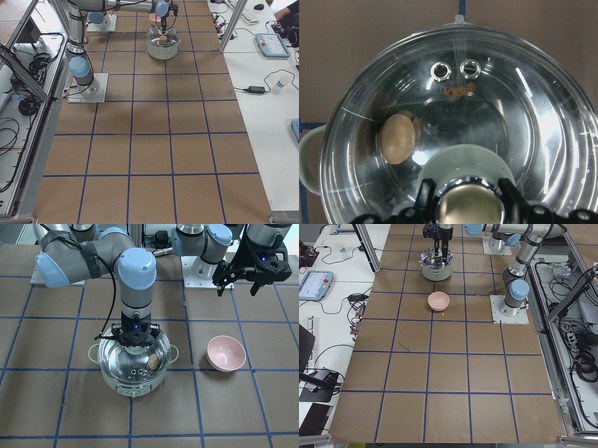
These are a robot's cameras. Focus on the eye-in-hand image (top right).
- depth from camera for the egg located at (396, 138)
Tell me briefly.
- 24.3 centimetres from the camera.
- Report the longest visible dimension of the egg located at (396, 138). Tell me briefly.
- 5.7 centimetres, roughly.
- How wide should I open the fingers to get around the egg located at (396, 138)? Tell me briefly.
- Best guess: 4.0 centimetres.
